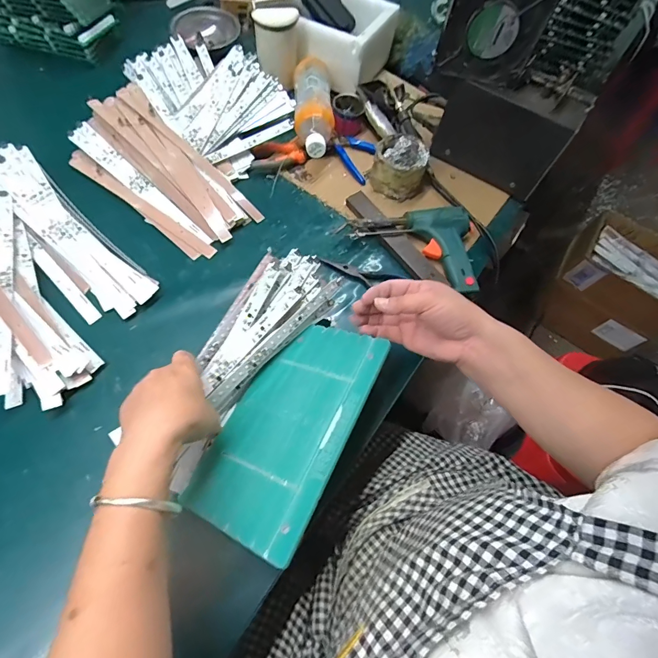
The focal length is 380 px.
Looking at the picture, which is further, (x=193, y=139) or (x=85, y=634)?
(x=193, y=139)

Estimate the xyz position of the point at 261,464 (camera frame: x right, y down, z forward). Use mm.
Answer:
(-68, 136, 379)

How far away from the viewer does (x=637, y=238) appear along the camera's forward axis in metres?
1.141

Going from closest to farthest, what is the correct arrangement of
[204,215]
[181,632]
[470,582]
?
[470,582] → [181,632] → [204,215]

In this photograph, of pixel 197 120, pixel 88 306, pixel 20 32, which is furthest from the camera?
pixel 20 32

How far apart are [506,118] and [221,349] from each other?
516 millimetres

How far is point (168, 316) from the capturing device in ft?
1.601

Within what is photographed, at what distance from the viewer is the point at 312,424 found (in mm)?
386

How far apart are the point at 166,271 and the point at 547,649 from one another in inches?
20.62

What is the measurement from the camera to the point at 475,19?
47.1 cm

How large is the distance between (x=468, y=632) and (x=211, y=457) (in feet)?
0.927

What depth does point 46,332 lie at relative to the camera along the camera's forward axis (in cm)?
44.2

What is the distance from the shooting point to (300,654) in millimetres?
412

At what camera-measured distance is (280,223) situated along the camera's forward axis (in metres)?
0.575

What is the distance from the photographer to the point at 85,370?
1.428 ft

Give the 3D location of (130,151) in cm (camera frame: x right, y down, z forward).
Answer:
(-29.2, -26.2, 55.7)

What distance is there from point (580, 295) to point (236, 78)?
3.707 feet

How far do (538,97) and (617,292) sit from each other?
80.7 centimetres

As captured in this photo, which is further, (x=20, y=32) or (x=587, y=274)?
(x=587, y=274)

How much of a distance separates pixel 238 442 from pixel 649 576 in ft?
1.100

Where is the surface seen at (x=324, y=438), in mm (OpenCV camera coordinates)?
(-5, 107, 370)

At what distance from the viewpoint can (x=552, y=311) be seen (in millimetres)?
1281
